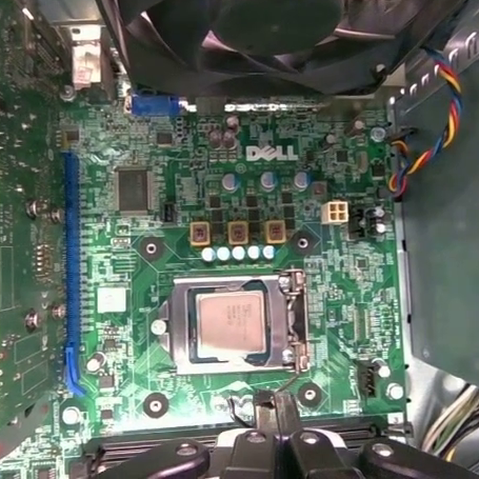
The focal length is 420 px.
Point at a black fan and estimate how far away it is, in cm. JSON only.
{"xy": [195, 34], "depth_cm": 13.5}
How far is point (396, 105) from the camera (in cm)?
22.3
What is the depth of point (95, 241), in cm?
20.3
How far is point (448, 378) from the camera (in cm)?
22.3
